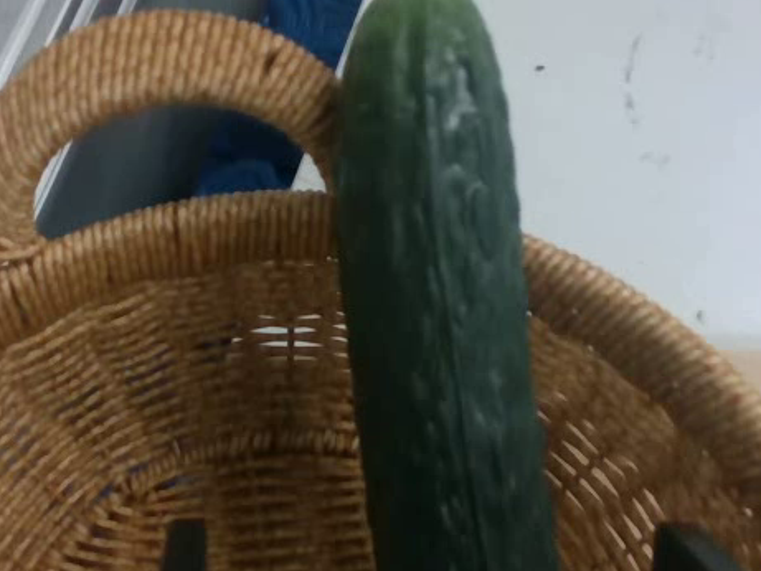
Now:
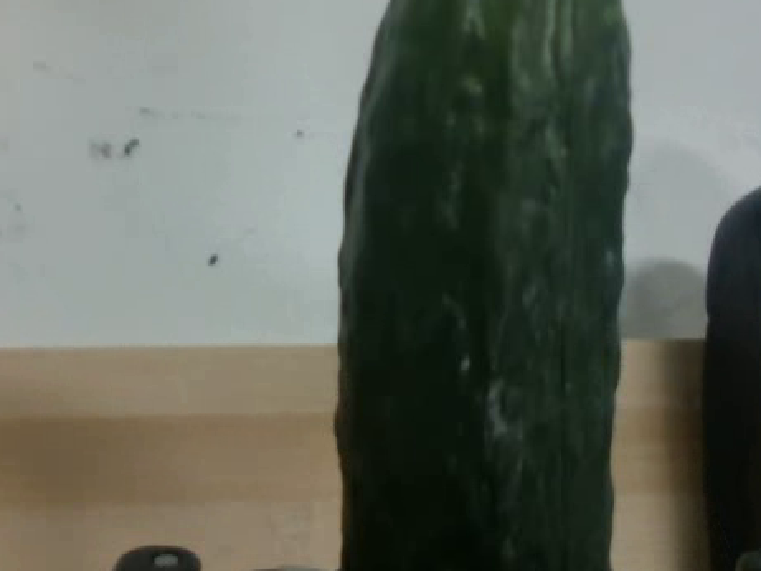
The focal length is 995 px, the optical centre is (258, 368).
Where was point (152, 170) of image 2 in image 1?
out of view
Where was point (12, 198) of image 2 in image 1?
out of view
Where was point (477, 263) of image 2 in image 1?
moved
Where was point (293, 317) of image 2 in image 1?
out of view
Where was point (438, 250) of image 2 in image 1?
moved
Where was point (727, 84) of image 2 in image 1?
out of view
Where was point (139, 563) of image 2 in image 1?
on the gripper
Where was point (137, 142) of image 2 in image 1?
out of view
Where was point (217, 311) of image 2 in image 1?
out of view
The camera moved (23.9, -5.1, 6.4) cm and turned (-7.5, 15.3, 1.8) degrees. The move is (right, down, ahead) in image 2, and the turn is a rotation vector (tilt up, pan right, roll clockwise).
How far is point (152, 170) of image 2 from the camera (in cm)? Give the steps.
In image 1: out of view, so can't triangulate
Estimated depth ≈ 32.4 cm
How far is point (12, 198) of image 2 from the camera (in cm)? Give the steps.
In image 1: out of view, so can't triangulate
Estimated depth ≈ 31.6 cm
